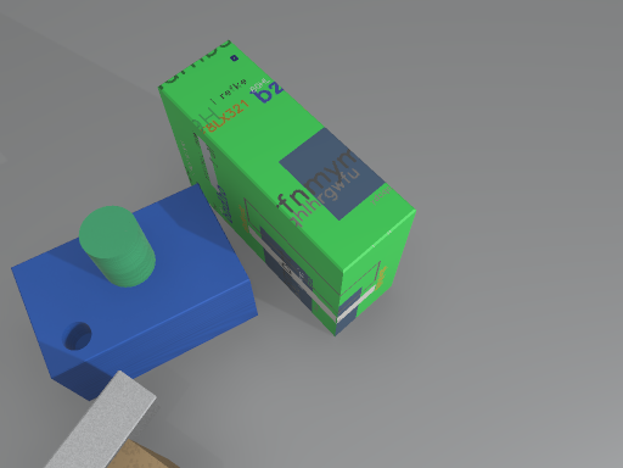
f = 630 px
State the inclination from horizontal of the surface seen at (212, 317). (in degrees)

approx. 90°

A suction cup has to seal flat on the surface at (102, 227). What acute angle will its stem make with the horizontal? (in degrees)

approx. 90°

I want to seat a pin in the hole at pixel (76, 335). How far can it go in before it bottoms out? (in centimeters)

approx. 1.6cm

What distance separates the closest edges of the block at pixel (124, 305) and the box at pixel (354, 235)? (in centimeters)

approx. 0.8cm

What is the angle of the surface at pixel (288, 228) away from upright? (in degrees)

approx. 1°

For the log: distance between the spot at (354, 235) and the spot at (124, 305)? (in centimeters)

approx. 10.1cm

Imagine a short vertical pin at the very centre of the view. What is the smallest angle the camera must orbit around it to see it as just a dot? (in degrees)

approx. 25°

